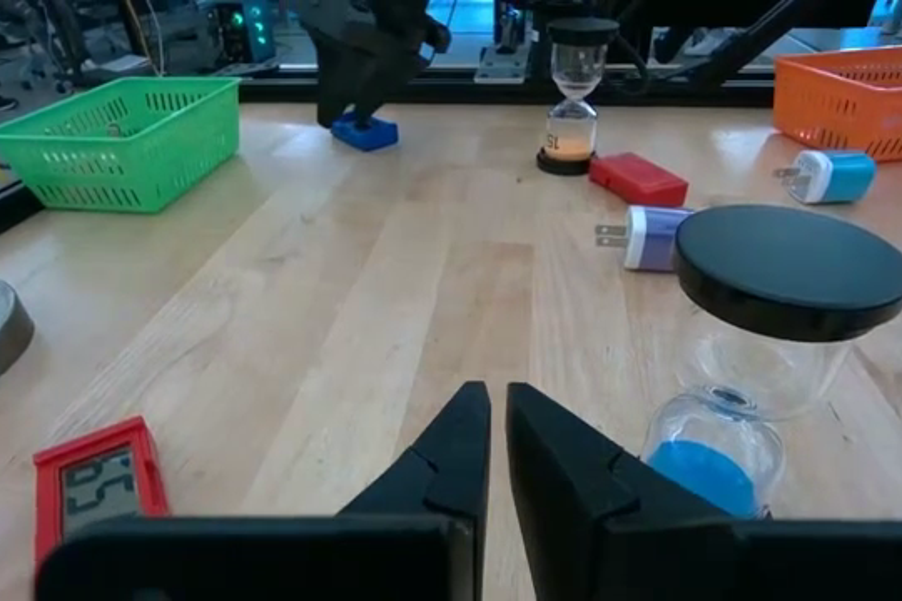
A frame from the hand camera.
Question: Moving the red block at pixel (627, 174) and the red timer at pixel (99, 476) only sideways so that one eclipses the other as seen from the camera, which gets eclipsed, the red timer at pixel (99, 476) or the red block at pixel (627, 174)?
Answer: the red block

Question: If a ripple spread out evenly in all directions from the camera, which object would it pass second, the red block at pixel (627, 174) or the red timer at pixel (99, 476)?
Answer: the red block

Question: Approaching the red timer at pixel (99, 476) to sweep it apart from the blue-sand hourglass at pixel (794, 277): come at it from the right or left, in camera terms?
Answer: right

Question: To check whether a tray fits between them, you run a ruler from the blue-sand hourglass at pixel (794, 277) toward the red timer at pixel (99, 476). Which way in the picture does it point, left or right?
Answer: left

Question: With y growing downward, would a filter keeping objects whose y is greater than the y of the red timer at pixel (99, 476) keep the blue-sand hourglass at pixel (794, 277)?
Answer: no

